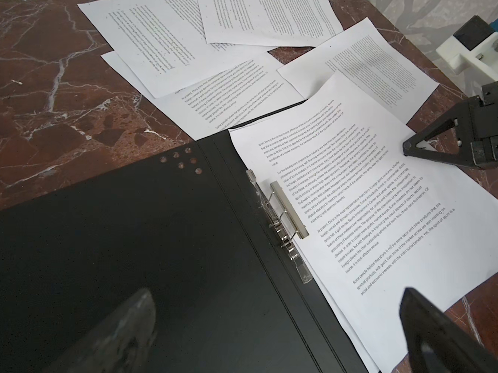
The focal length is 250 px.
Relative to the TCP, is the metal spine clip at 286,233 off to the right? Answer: yes
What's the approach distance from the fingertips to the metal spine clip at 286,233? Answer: 15.9cm
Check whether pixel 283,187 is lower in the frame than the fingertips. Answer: no
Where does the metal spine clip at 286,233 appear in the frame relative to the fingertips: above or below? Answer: above
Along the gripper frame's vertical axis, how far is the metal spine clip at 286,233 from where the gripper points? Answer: down: 11.0cm
